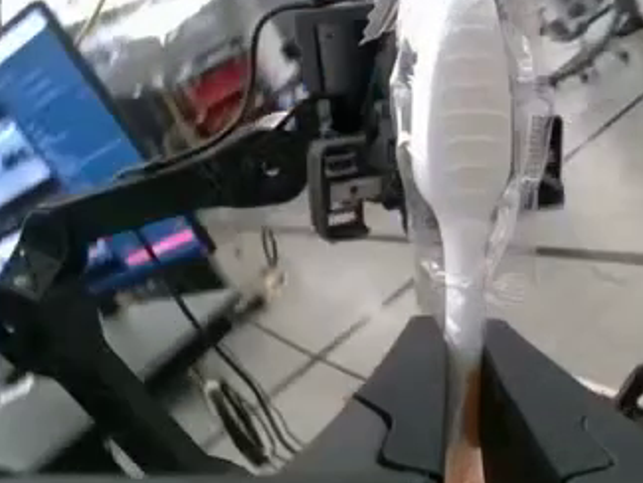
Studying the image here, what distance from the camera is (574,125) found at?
430.6cm

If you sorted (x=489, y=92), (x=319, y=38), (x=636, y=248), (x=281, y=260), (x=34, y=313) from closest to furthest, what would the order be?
(x=489, y=92)
(x=319, y=38)
(x=34, y=313)
(x=636, y=248)
(x=281, y=260)

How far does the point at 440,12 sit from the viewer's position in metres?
0.093

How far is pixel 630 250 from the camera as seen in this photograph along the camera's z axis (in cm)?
259.6

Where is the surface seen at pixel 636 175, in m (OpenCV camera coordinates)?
(1.654, -0.350, 3.194)

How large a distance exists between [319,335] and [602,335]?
1595 mm

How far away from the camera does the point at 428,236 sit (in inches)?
3.97

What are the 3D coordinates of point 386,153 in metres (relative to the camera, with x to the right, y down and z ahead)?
(0.039, -0.051, 0.368)

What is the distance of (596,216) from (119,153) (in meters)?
2.631

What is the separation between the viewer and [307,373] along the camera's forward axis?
3132 mm

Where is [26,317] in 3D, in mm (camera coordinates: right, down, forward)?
(-229, 60, 533)

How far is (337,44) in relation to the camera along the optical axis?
0.421m

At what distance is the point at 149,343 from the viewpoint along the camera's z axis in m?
1.220

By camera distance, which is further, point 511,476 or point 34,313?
point 34,313

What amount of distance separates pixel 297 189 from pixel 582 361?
1.957 metres

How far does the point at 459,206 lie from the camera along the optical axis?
9.5 centimetres

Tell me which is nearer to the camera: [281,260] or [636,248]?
[636,248]

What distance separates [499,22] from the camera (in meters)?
0.092

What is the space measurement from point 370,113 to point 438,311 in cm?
34.0

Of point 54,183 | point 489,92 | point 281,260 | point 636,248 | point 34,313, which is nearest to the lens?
point 489,92

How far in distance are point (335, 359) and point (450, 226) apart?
3062mm

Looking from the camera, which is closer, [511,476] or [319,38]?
[511,476]

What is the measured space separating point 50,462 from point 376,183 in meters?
0.833
